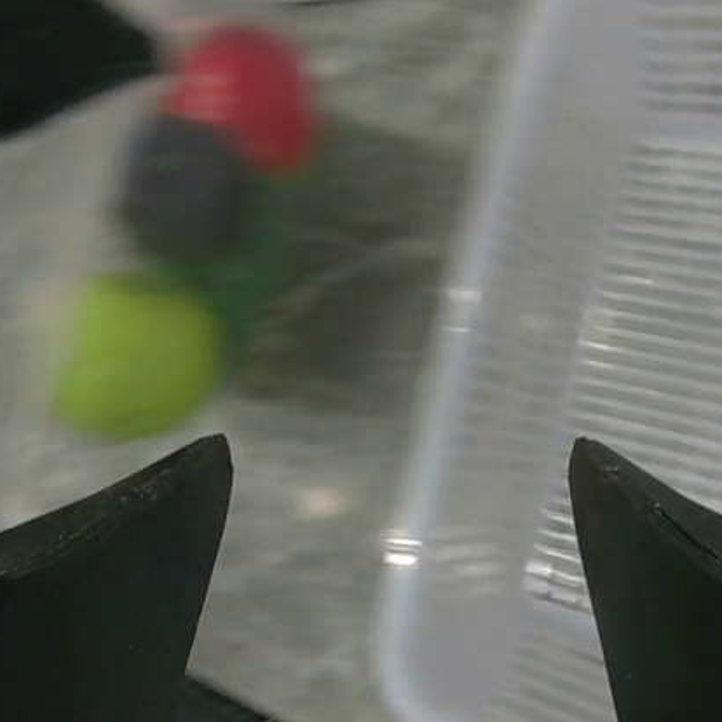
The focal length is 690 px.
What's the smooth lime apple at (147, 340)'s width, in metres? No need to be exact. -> 0.06 m
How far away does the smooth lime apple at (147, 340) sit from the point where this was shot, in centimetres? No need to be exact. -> 29 cm
